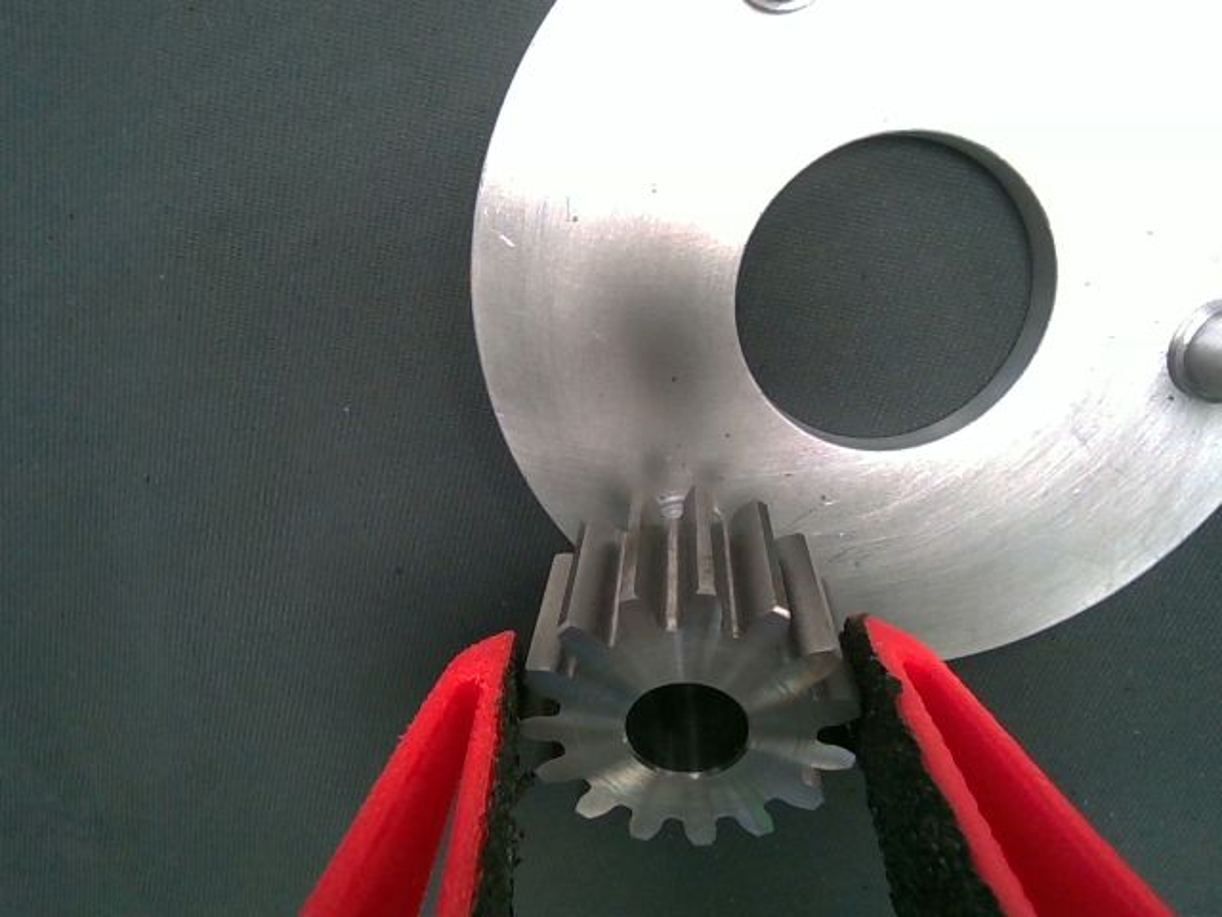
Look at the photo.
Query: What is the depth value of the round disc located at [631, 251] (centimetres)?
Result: 11.7 centimetres
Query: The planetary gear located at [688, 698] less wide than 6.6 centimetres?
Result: yes
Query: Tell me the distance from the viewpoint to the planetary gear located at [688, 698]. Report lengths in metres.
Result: 0.094 metres
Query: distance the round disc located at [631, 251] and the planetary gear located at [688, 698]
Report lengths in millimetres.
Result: 68 millimetres
